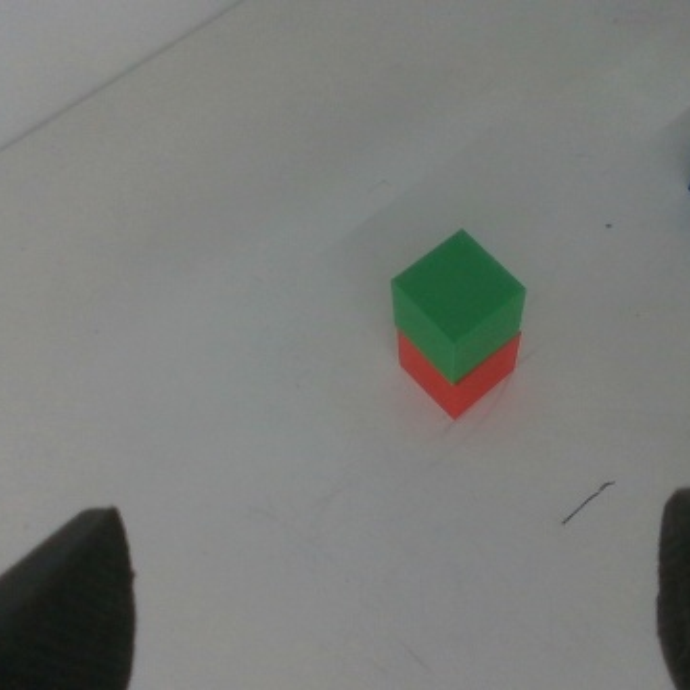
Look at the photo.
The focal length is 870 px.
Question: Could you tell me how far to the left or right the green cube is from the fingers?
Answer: right 3.8 centimeters

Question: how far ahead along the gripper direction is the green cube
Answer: 30.6 centimeters

